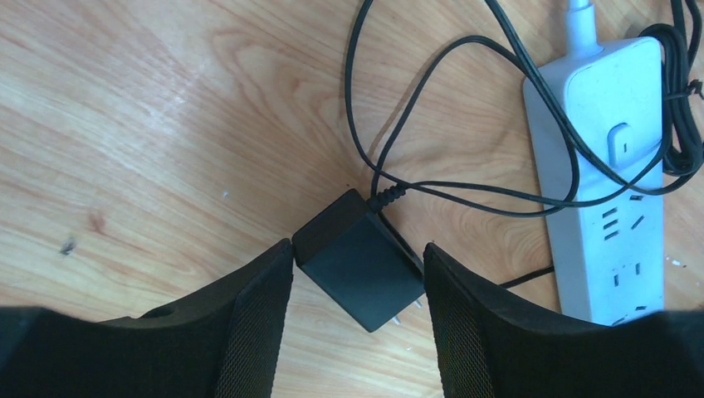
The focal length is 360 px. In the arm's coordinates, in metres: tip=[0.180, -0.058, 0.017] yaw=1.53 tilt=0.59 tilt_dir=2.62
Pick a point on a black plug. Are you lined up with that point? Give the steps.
Black plug: pixel (353, 259)
Going straight down, the gripper lands at: (356, 247)
Error right in the image ≈ -0.005 m
Error up in the image ≈ 0.002 m
Image right, in the arm's axes = (cos(yaw), sin(yaw)) = (cos(1.53), sin(1.53)) = (0.041, 0.999)
Image up, in the arm's axes = (-sin(yaw), cos(yaw)) = (-0.999, 0.041)
Move = error right × image right + error up × image up = -0.005 × (0.041, 0.999) + 0.002 × (-0.999, 0.041) = (-0.002, -0.005) m
Target = tip + move = (0.180, -0.058) + (-0.002, -0.005) = (0.178, -0.063) m
Distance to move = √((-0.002)² + (-0.005)²) = 0.005 m
Lined up (within 0.02 m)? 0.005 < 0.02, so yes
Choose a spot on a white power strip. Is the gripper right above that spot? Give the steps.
White power strip: pixel (604, 80)
Going straight down, the gripper lands at: (356, 247)
Error right in the image ≈ 0.089 m
Error up in the image ≈ 0.067 m
Image right, in the arm's axes = (cos(yaw), sin(yaw)) = (cos(1.53), sin(1.53)) = (0.041, 0.999)
Image up, in the arm's axes = (-sin(yaw), cos(yaw)) = (-0.999, 0.041)
Move = error right × image right + error up × image up = 0.089 × (0.041, 0.999) + 0.067 × (-0.999, 0.041) = (-0.063, 0.092) m
Target = tip + move = (0.180, -0.058) + (-0.063, 0.092) = (0.117, 0.034) m
Distance to move = √((-0.063)² + 0.092²) = 0.112 m
Lined up (within 0.02 m)? 0.112 ≥ 0.02, so no
